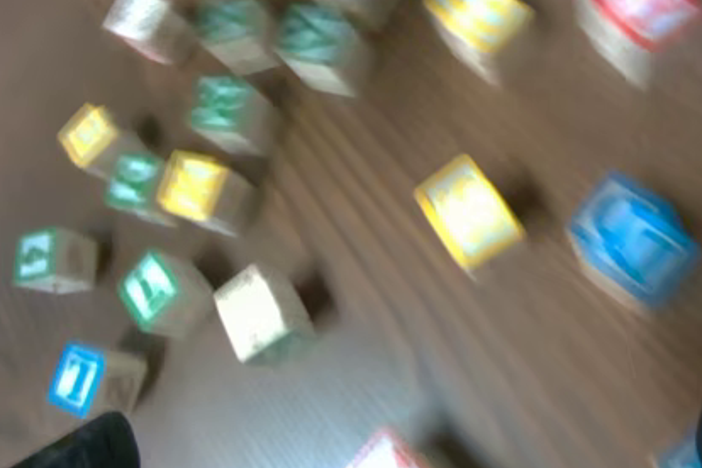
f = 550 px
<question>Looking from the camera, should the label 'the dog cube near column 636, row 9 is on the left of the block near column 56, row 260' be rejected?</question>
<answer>yes</answer>
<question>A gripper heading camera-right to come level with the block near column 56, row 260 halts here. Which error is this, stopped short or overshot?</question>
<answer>overshot</answer>
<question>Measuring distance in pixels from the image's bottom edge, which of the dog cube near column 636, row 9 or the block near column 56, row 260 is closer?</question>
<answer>the block</answer>
